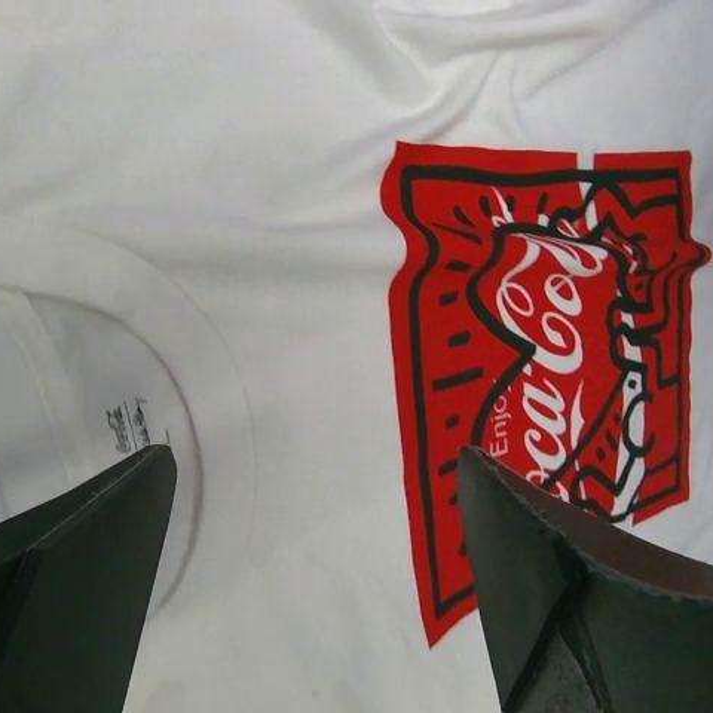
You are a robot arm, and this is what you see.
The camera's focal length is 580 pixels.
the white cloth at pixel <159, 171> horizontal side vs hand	left
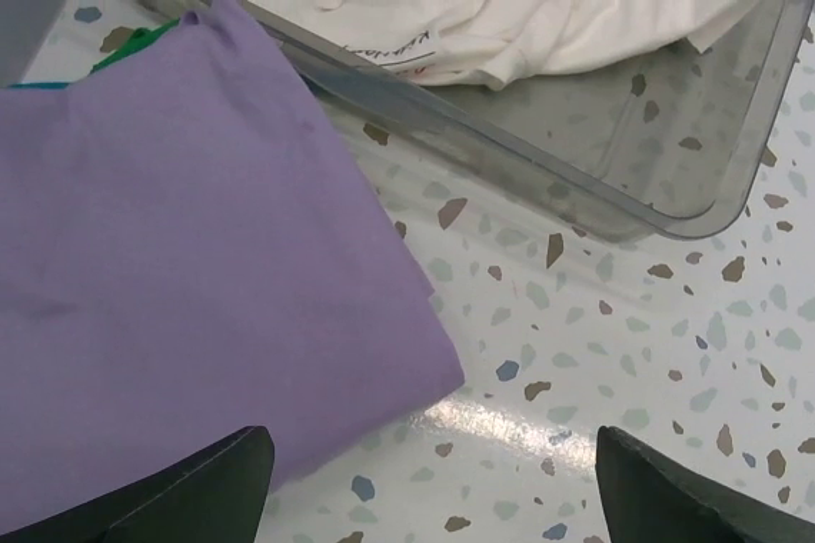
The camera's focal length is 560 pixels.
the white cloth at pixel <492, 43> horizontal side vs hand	right
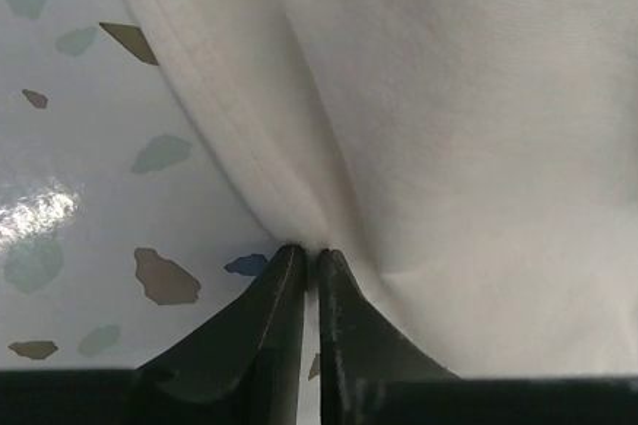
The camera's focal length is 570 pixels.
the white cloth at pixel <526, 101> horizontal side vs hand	right
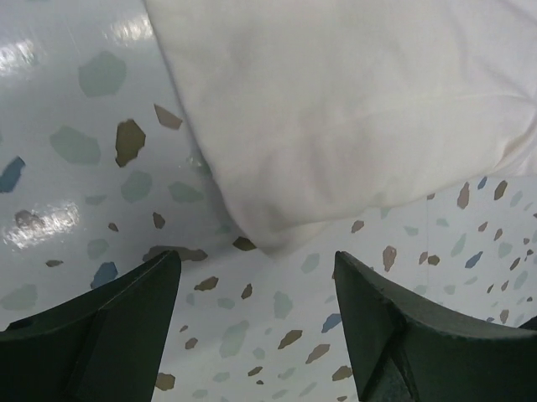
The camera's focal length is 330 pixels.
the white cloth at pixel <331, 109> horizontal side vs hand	right
